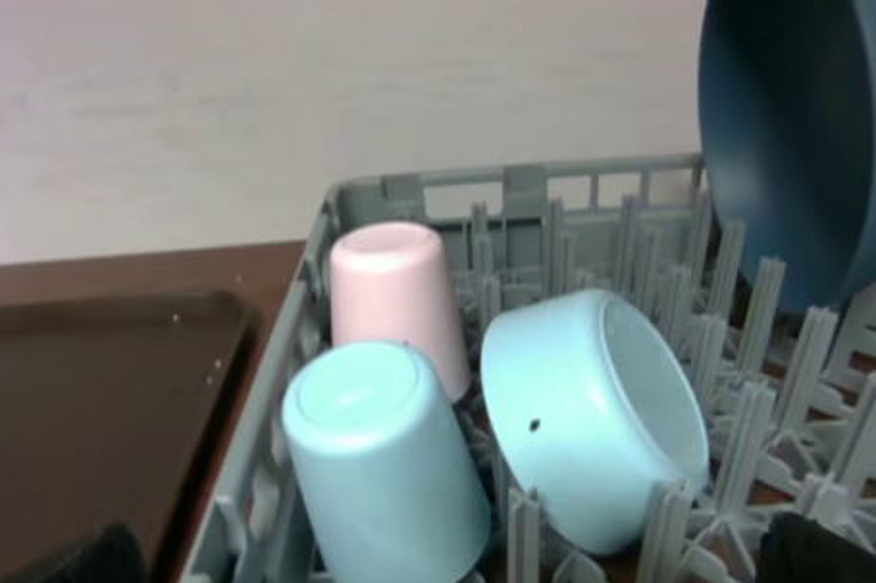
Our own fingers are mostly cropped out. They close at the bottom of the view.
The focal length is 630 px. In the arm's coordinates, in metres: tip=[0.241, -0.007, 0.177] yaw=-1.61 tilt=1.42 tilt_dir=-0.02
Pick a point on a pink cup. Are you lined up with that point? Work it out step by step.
Pink cup: at (391, 289)
Spot straight below the gripper: below the picture
Error right in the picture ~ -0.029 m
Error up in the picture ~ 0.198 m
Picture right, in the arm's axes = (cos(yaw), sin(yaw)) = (cos(-1.61), sin(-1.61)) = (-0.039, -0.999)
Picture up, in the arm's axes = (-sin(yaw), cos(yaw)) = (0.999, -0.039)
Move = error right * picture right + error up * picture up = -0.029 * (-0.039, -0.999) + 0.198 * (0.999, -0.039) = (0.199, 0.021) m
Goal = tip + move = (0.241, -0.007) + (0.199, 0.021) = (0.440, 0.014) m
Length of the move = sqrt(0.199**2 + 0.021**2) = 0.200 m
Lined up (within 0.02 m)? 0.200 >= 0.02, so no
